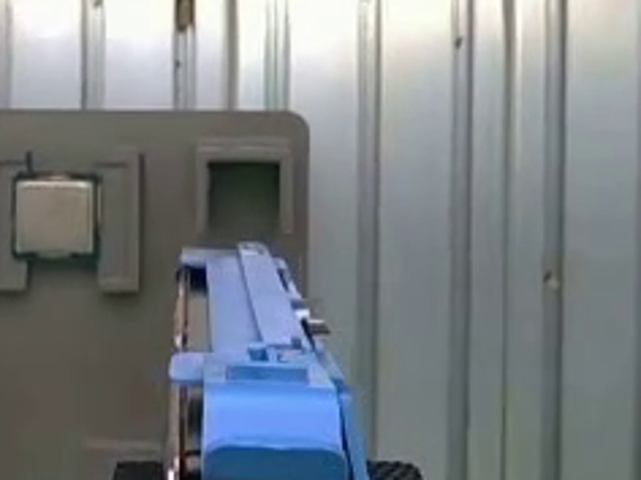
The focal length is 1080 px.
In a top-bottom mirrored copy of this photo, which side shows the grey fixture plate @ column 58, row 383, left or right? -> left
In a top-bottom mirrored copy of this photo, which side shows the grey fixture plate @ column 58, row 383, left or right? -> left
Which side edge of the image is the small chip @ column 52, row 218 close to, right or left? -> left
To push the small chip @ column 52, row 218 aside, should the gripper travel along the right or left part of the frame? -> left
